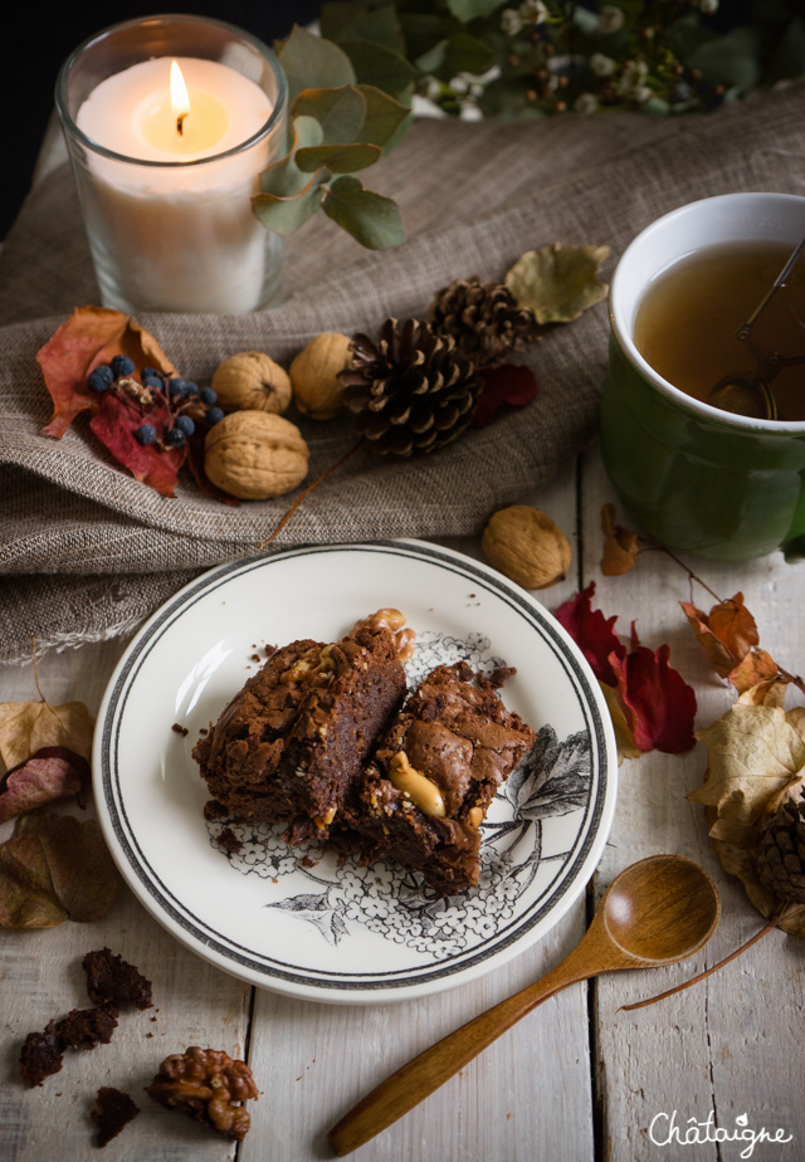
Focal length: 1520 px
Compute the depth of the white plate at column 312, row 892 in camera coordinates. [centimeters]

51.9 centimeters.

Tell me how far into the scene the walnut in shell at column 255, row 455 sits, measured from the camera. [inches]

23.0 inches.

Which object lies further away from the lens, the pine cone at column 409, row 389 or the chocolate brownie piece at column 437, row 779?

The pine cone.

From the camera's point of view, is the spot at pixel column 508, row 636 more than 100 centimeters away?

No.

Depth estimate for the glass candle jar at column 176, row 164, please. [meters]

0.567 meters.

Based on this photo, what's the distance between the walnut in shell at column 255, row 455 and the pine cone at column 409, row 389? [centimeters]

6.5 centimeters.

